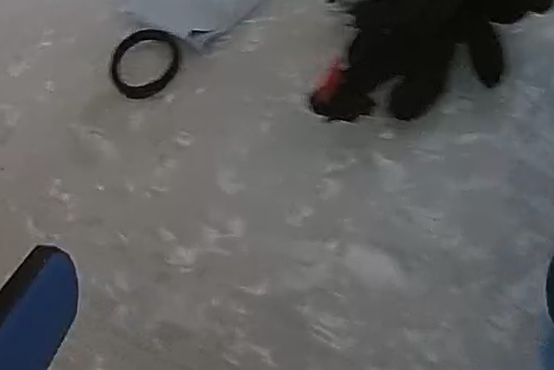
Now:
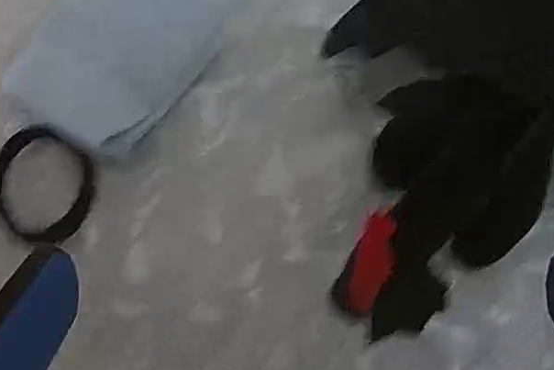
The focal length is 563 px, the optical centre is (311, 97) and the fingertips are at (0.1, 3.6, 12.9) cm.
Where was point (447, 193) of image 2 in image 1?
[375, 58]
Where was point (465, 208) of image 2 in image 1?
[393, 73]
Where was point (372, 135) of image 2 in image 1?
[349, 45]
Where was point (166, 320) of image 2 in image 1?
[207, 146]
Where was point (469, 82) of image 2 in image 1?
[392, 1]
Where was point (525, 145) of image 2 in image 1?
[423, 38]
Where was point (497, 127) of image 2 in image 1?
[404, 26]
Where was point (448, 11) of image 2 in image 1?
out of view
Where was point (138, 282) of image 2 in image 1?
[194, 122]
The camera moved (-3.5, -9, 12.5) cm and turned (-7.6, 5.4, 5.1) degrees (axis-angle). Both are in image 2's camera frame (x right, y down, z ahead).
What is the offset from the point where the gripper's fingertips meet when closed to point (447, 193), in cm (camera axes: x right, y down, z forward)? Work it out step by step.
Match in image 1: (375, 58)
Lens distortion: small
With the camera's turn undone = (375, 58) rotated by (7.6, -5.4, -5.1) degrees = (315, -21)
Shift in y = -21 - 193 = -214 px
Pixels from centre = -21 - 97 = -118 px
Depth = (focal length * move down - pixels from centre * move ahead) / shift = (563 * (-9) - (-118) * 12.5) / (-214) = (-5067 - (-1475)) / (-214) = -3592 / (-214) = 16.8 cm
Right of the camera = (x - centre x) * depth / focal length = (447 - 311) * 16.8 / 563 = 4.1 cm
Down from the camera = (y - centre y) * depth / focal length = (193 - 97) * 16.8 / 563 = 2.9 cm
From the fingertips = (right, down, depth) - fingertips = (4.1, 2.9, 16.8) - (0.1, 3.6, 12.9) = (4.0, -0.7, 3.9) cm
Would the fingertips close on that exact spot? no
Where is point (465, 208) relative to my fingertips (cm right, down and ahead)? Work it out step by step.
Match in image 1: (393, 73)
Lens distortion: small
With the camera's turn undone = (393, 73) rotated by (7.6, -5.4, -5.1) degrees = (334, -7)
Shift in y = -7 - 208 = -215 px
Pixels from centre = -7 - 97 = -104 px
Depth = (focal length * move down - pixels from centre * move ahead) / shift = (563 * (-9) - (-104) * 12.5) / (-215) = (-5067 - (-1300)) / (-215) = -3767 / (-215) = 17.5 cm
Right of the camera ~ 5.0 cm
Down from the camera ~ 3.6 cm
From the fingertips = (right, down, depth) - fingertips = (5.0, 3.6, 17.5) - (0.1, 3.6, 12.9) = (4.9, 0.0, 4.6) cm
Would the fingertips close on that exact spot? no
